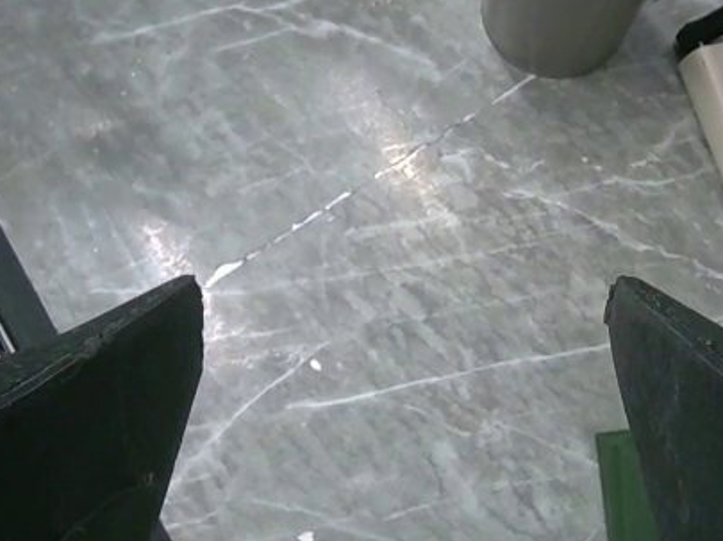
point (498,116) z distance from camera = 48 cm
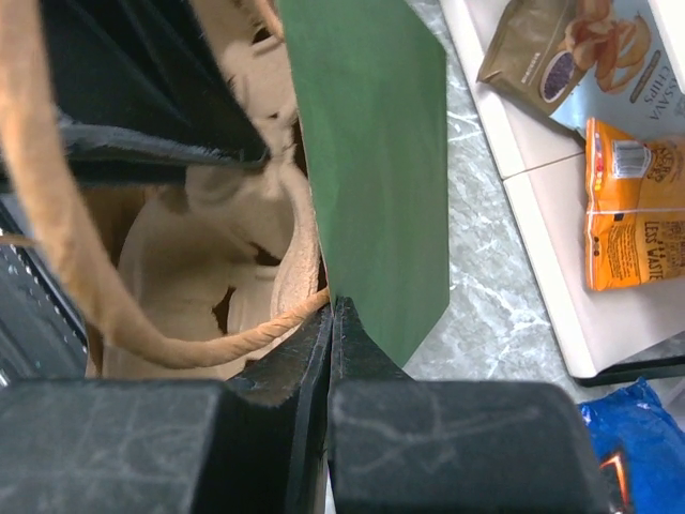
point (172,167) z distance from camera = 16 cm
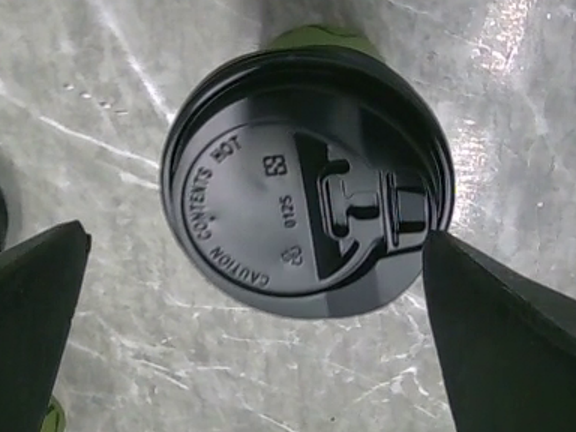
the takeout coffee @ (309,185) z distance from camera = 17 cm
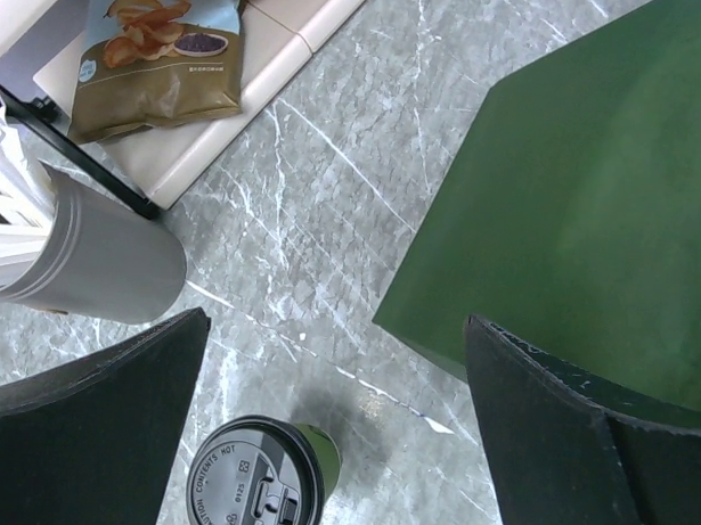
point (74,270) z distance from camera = 33 cm
